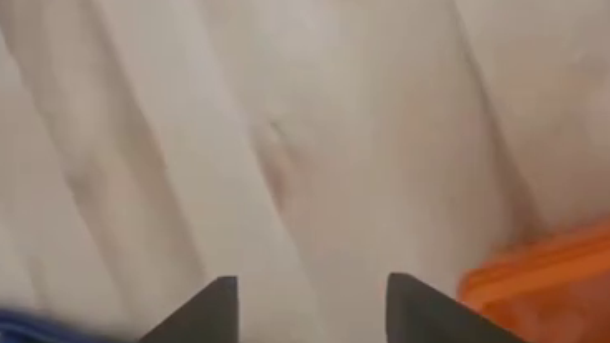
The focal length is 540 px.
(1) How far are the fingers' ends from the orange bin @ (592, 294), in mm? No need to be exact. Just the number.
Solution: 146
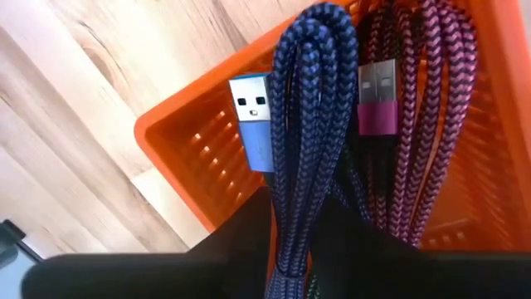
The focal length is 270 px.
(2) How far are the fingers' ends from the orange basket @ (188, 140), in mm? No need to be exact. Just the number.
Solution: 49
